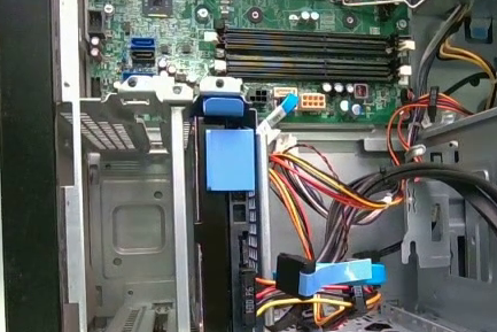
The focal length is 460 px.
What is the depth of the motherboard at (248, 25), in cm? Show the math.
Real size ≈ 24.6 cm
Opposite edges: (87, 23), (407, 28)
Apparent size = √((407 − 87)² + (28 − 23)²) = 320 px
Depth = focal length × real size ÷ apparent size = 460 × 24.6 ÷ 320 = 35.4 cm
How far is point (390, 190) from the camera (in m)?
0.34
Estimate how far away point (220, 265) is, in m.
0.20
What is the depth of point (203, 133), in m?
0.20
